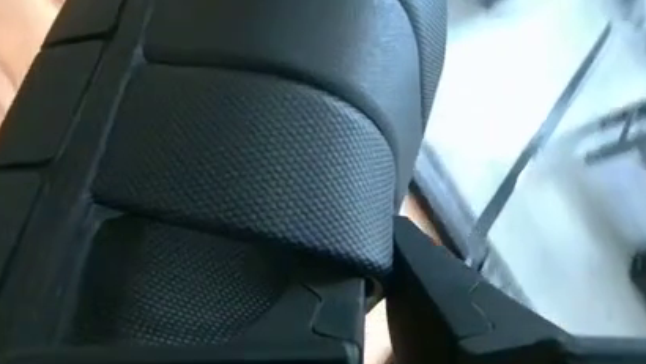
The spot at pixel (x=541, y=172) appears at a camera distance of 289.9 cm.
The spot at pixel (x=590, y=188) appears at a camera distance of 327.7 cm.
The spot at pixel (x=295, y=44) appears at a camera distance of 8.9 cm.
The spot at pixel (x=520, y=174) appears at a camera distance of 273.0 cm.
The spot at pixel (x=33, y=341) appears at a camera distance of 7.9 cm.
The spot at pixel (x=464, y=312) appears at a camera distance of 6.6 cm.
